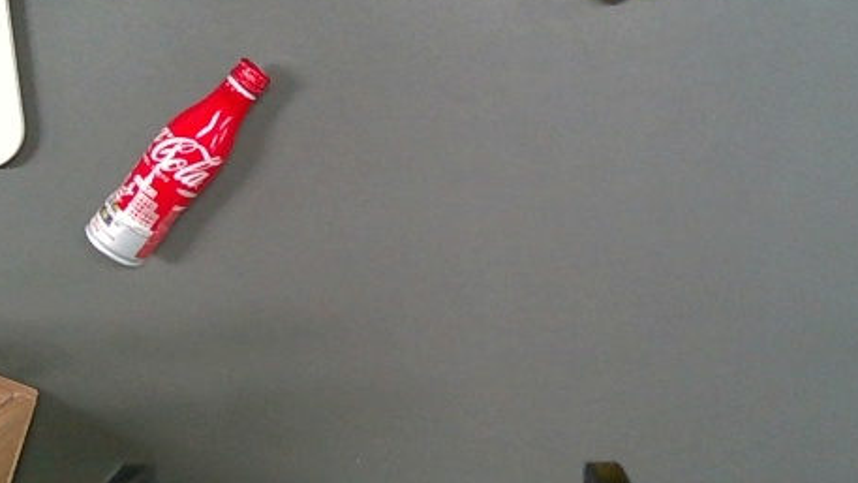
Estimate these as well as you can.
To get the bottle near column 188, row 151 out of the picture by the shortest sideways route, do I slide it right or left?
left
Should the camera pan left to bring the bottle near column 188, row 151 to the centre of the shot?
yes
